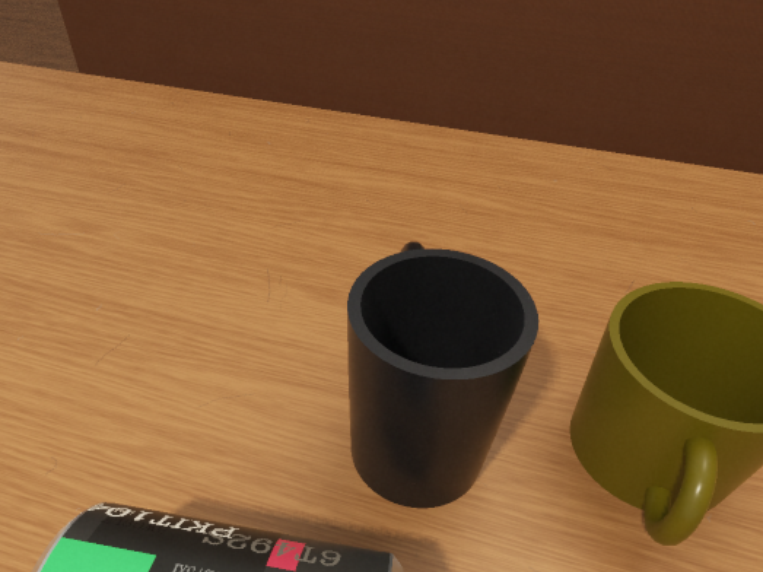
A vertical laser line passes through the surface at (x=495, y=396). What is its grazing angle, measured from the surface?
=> 2°
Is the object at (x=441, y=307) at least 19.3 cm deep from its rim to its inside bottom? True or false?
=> false
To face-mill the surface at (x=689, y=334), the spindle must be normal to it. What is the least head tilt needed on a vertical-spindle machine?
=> 87°
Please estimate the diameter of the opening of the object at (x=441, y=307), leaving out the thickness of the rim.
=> 6.0 cm
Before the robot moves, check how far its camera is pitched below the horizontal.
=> 41°
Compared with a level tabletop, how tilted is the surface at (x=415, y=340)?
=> 88°
